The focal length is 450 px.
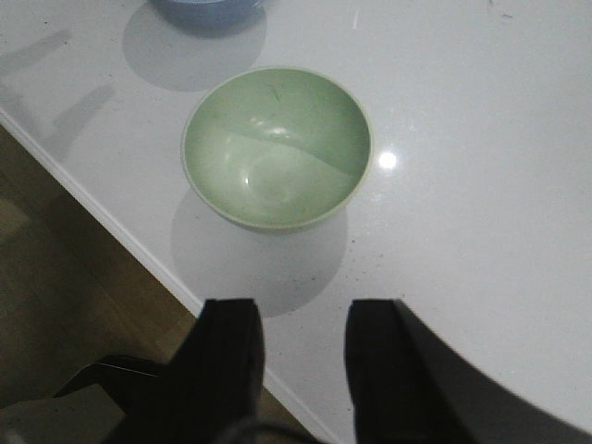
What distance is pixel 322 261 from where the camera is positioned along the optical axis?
1.123 ft

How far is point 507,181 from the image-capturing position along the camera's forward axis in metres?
0.372

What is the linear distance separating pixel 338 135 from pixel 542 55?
235mm

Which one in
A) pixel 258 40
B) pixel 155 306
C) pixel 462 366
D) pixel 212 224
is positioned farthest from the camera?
pixel 155 306

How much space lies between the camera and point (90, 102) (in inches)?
15.93

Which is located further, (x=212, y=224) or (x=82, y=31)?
(x=82, y=31)

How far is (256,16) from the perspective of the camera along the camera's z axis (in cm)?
45.0

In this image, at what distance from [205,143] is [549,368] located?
28.5 centimetres

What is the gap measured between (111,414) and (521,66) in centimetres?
80.5

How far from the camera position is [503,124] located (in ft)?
1.300

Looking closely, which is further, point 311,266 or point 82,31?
point 82,31

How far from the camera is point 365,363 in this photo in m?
0.088

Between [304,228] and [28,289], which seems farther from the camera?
[28,289]

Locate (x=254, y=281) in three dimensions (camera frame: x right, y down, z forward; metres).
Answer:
(-0.028, 0.052, 0.336)

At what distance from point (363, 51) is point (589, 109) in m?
0.205

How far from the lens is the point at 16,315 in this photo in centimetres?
105.9

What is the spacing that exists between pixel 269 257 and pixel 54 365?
894mm

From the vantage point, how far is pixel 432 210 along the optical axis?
0.361 metres

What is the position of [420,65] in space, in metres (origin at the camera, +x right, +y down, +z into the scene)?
(0.118, -0.135, 0.425)

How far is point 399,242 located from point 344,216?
46 mm

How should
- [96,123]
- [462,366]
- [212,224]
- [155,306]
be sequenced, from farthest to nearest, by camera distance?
[155,306] > [96,123] > [212,224] > [462,366]

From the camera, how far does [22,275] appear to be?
1101 millimetres

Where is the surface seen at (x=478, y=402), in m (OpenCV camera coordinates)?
(0.030, 0.031, 0.074)
